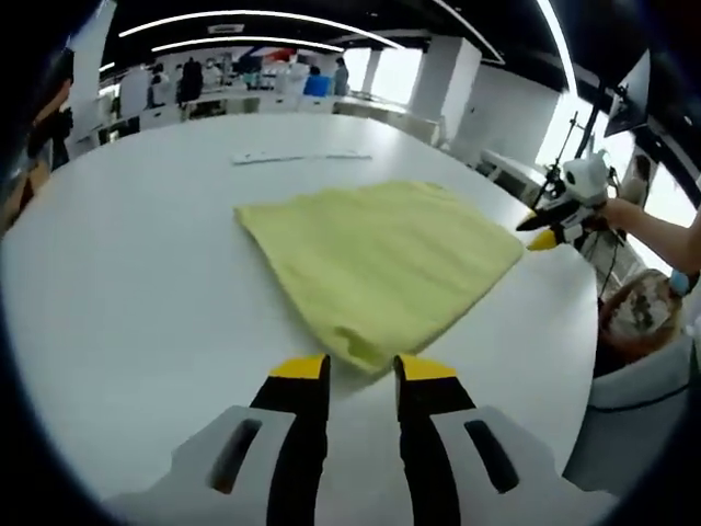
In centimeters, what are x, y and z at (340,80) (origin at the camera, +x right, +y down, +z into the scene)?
(-38.0, -329.0, 338.1)

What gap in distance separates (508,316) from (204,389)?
27.0 cm

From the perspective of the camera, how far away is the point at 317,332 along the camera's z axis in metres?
0.145

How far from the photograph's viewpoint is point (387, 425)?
11.1cm

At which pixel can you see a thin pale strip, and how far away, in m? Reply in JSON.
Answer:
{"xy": [302, 156], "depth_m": 0.398}

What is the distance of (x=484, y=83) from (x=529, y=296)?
5.436m

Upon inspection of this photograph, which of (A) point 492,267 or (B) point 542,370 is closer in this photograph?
(B) point 542,370

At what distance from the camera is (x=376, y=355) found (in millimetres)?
141

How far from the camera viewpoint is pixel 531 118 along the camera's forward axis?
2.967 metres

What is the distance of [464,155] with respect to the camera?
3.133m

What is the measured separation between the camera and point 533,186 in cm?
151.6

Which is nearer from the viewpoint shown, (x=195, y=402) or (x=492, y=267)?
(x=195, y=402)

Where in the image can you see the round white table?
[131,274]

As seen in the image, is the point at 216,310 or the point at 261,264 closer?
the point at 216,310

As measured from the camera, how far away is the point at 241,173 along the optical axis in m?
0.304

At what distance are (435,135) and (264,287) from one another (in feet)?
11.750

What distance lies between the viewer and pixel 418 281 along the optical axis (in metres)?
0.212

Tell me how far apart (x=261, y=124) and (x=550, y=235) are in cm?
75.8

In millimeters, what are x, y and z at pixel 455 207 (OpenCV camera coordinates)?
(158, -84, 360)

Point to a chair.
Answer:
(642,312)

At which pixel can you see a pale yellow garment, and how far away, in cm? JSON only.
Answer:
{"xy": [378, 259], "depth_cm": 22.1}
